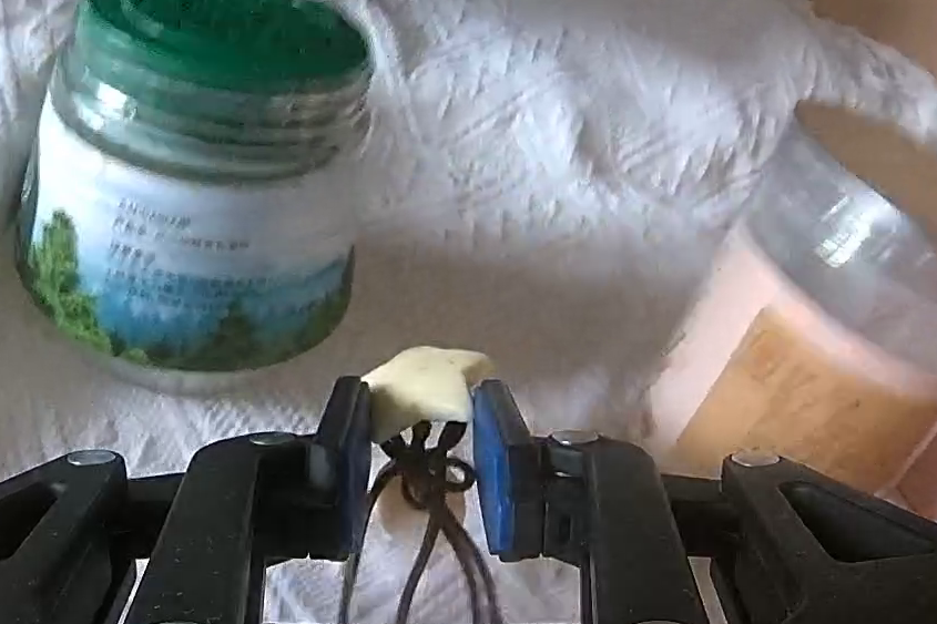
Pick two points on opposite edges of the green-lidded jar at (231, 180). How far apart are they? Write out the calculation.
Real size ≈ 7.2 cm
Edge pixels: (31, 162), (356, 192)
Apparent size = √((356 − 31)² + (192 − 162)²) = 326 px
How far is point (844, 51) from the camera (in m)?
0.412
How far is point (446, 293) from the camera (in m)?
0.253
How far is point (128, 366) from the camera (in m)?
0.176
